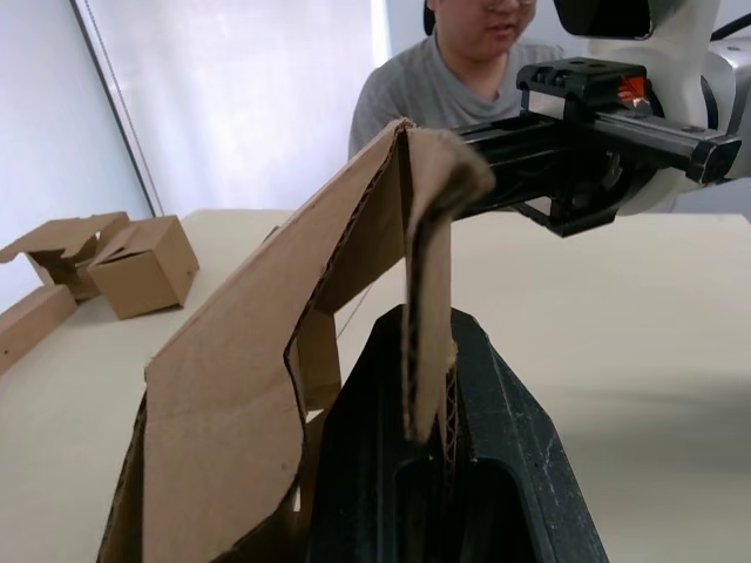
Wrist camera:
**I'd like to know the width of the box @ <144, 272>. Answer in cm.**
12.2 cm

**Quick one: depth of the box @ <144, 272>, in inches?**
20.1 in

